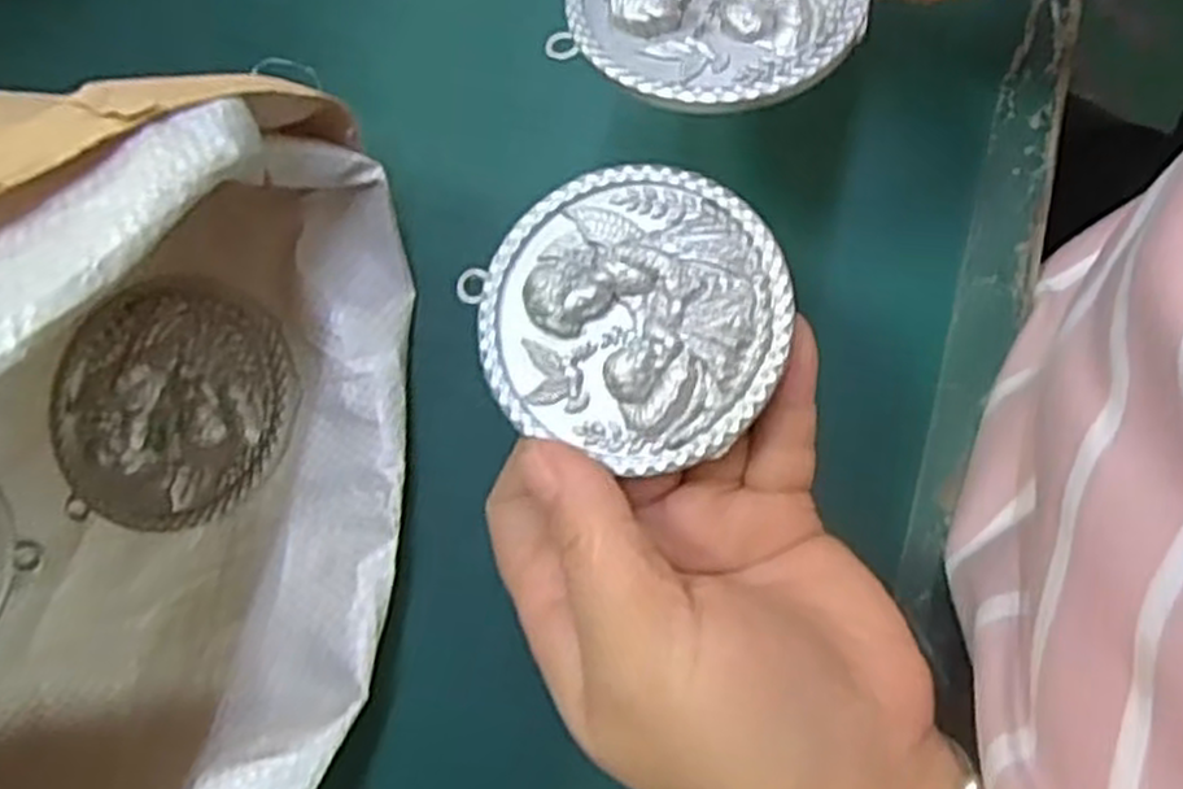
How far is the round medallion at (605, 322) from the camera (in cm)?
23.1
